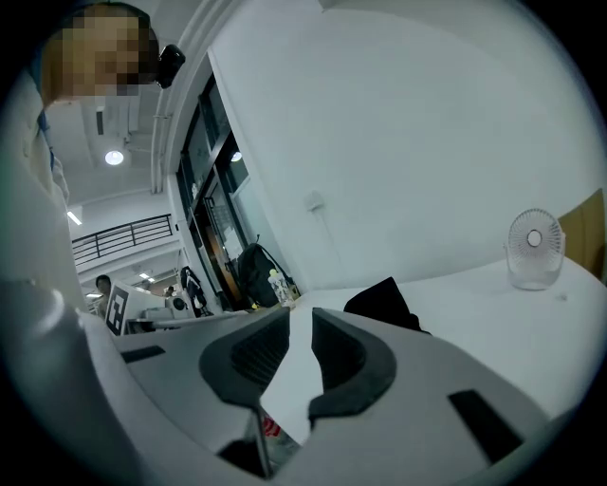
How long would a straight line from pixel (214, 296) to pixel (294, 283) be? I need it in mm. A rough figure will do.
Around 3862 mm, point to point.

How far is pixel (433, 278) away from pixel (353, 256)? I need it in mm. A rough figure will do.
I get 380 mm.

quick q: pixel (298, 129) farther from cam than pixel (433, 278)?
Yes.

Camera-to-pixel (294, 283) range? I need it in mm. A rough figure will do.
It's 1015 mm away.

Please determine whether pixel (232, 177) is closer to the camera than pixel (353, 256).
No.

Checking: how far is pixel (173, 199) from my camera right now? I need it in mm. A rough figure will do.
3470 mm.

distance pixel (173, 199) and pixel (232, 177)
I need it in mm. A rough figure will do.
3373 mm or so.

